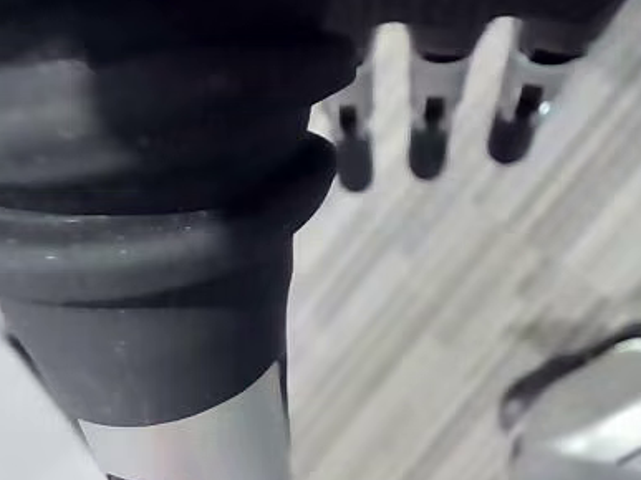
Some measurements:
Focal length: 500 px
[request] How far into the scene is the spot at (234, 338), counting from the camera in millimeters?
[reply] 73
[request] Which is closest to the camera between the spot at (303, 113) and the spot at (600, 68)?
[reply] spot at (303, 113)
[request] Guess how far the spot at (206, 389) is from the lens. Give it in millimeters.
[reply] 76
